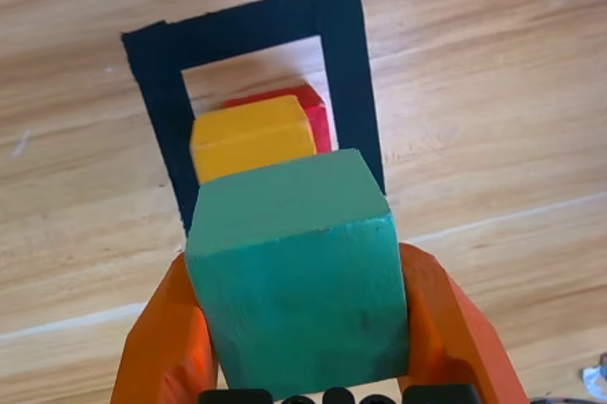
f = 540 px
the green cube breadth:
41 mm
